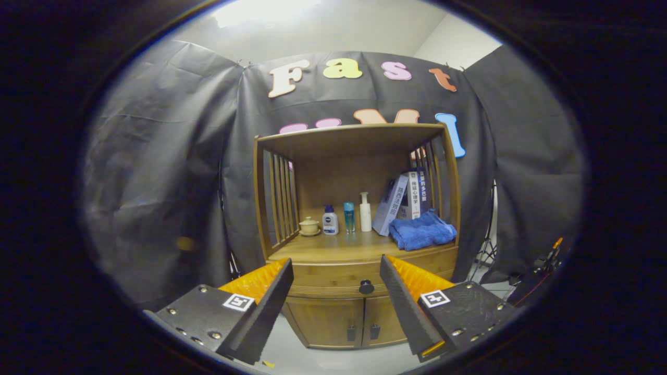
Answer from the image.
line length the white pump bottle located at <365, 212> to the drawer located at <333, 278>: 0.36 m
depth of the white pump bottle located at <365, 212>: 0.68 m
camera range to the countertop located at <333, 249>: 0.49 m
viewer distance to the blue cap located at <329, 209>: 0.67 m
